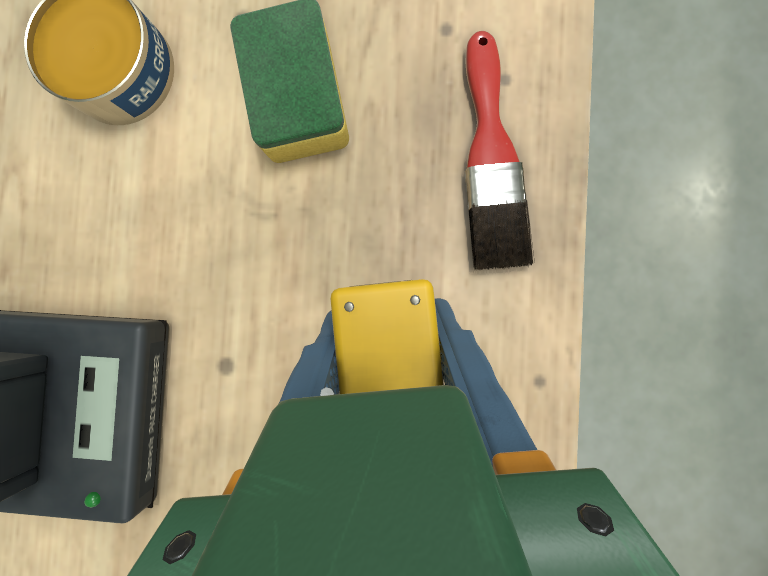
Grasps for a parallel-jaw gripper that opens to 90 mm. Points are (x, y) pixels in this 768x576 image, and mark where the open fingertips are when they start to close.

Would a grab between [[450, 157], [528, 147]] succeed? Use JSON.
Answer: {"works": true}

